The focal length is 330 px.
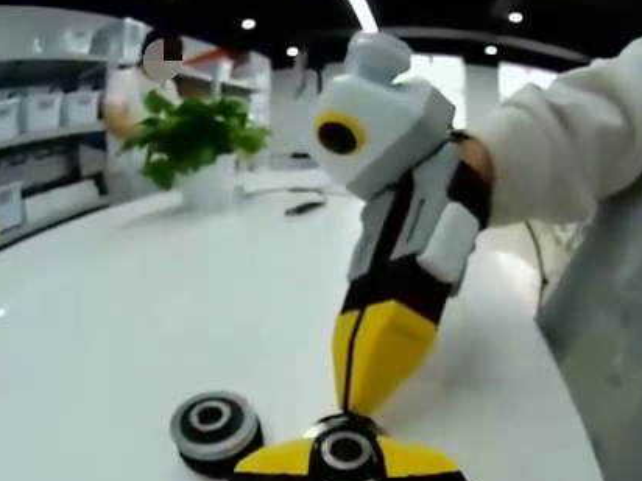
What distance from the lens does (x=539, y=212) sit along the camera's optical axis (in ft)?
0.639

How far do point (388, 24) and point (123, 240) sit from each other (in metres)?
4.643

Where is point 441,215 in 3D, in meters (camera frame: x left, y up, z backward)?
(-0.050, 0.011, -0.132)

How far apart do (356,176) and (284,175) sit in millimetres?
1336

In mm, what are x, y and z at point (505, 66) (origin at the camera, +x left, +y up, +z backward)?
(-2759, 2841, -4067)

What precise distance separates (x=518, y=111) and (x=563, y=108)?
1.51 inches

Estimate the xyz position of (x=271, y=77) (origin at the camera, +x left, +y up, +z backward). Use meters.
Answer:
(0.771, 2.535, -4.637)

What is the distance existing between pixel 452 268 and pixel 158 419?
6.68 inches

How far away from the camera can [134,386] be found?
0.567ft

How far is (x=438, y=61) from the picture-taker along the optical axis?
4.413 m

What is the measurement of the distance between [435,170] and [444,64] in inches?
211.82

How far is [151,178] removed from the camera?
711 mm

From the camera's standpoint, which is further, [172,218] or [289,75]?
[289,75]

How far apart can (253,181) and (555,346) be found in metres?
1.202

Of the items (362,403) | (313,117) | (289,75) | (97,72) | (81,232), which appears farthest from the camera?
(289,75)

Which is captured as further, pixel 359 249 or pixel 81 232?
pixel 81 232

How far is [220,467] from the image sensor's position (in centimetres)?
11.2

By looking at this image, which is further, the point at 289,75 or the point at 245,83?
the point at 289,75

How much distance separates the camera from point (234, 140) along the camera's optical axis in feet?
2.371

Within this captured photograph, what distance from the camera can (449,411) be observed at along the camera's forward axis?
0.487 ft

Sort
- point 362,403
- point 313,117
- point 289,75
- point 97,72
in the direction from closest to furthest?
point 362,403, point 313,117, point 97,72, point 289,75

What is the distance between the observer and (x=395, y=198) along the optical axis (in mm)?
180

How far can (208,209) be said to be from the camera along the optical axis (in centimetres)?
76.4
